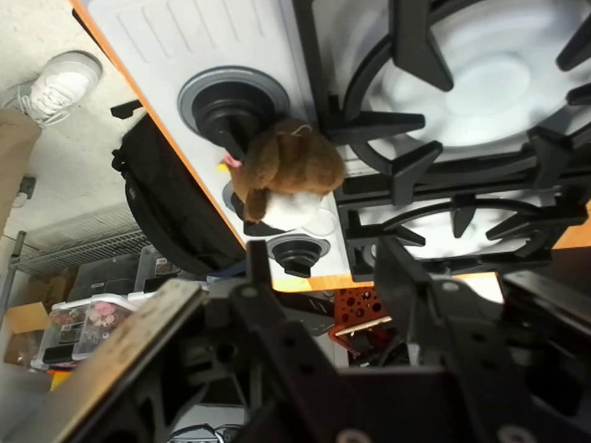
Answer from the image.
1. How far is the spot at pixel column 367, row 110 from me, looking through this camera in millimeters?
about 215 mm
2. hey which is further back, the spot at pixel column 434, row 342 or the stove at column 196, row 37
the stove at column 196, row 37
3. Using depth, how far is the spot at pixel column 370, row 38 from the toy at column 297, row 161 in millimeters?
about 59 mm
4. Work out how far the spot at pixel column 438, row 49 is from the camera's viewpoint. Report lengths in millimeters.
about 181 mm
